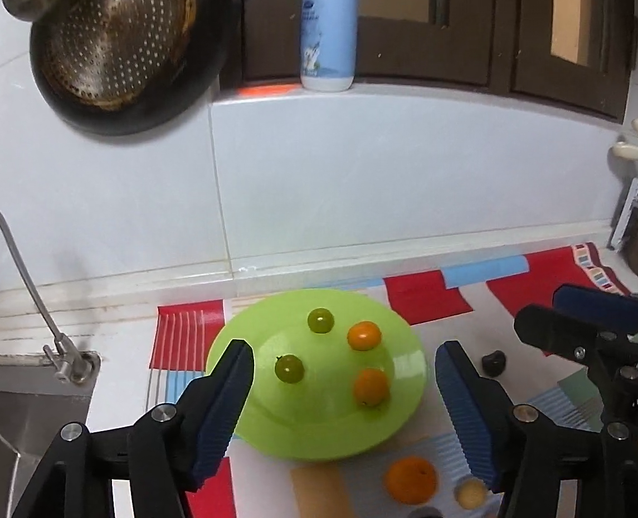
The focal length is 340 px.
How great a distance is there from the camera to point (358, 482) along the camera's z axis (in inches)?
9.43

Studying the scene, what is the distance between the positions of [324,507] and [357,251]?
304 mm

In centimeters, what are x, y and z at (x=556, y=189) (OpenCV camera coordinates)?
(38.0, -11.4, 44.5)

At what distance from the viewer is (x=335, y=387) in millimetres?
320

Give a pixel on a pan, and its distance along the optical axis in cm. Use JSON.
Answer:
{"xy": [126, 31], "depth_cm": 21.2}

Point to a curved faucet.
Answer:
[19,269]

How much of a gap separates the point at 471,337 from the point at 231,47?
445 mm

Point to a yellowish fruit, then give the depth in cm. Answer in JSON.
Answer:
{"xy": [471, 494], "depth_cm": 19.9}

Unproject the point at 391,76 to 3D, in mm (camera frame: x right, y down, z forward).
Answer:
(90, -235, 387)

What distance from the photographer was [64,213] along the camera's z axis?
0.329 m

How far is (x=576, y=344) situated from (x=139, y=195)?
0.398m

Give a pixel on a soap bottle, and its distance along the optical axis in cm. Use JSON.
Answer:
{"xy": [329, 31], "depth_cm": 29.3}

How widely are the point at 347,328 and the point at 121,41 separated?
1.234ft

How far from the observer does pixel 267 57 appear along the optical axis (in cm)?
34.9

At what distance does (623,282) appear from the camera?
0.435 metres

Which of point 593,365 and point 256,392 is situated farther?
point 256,392

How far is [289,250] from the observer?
420mm

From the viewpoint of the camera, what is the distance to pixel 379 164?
0.379 m

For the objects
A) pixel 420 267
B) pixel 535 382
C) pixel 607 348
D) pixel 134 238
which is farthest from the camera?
pixel 420 267

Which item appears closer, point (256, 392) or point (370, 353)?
point (256, 392)

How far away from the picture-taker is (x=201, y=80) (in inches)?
10.87

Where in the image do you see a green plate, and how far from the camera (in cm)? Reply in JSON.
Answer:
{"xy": [259, 415], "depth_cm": 28.6}
